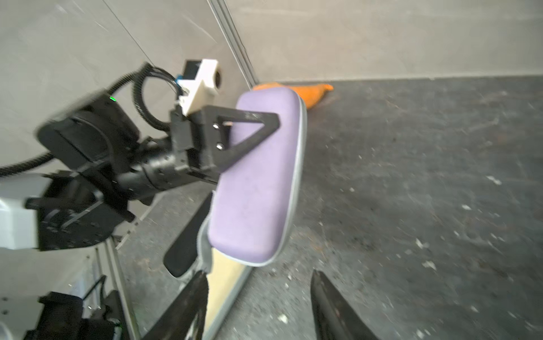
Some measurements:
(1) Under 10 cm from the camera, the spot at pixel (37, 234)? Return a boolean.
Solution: False
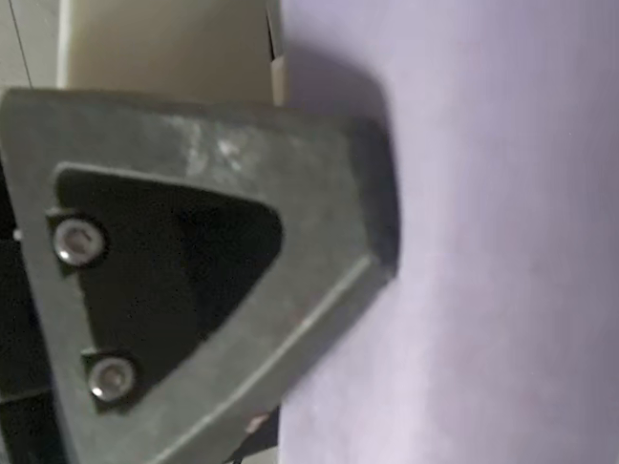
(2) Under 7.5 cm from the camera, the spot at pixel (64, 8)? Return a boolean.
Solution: False
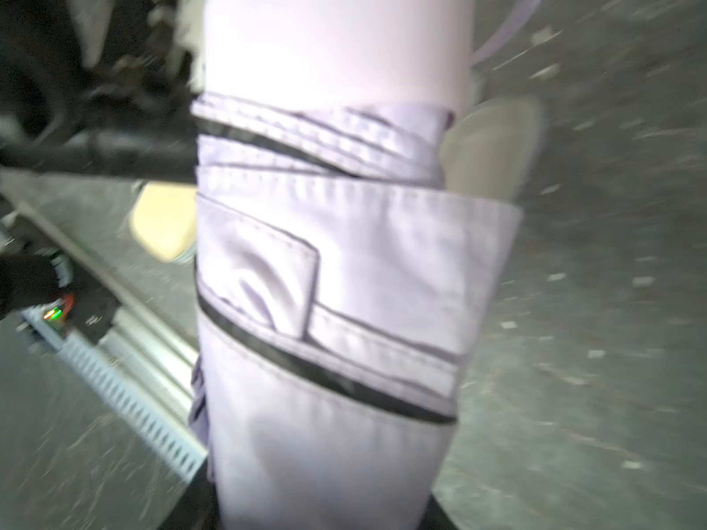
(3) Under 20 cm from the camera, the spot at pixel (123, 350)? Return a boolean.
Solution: False
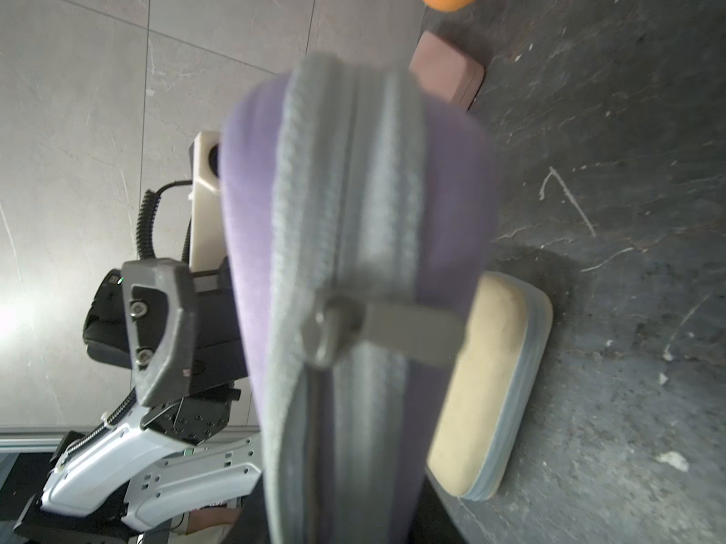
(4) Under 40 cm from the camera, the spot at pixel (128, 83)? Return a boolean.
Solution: False
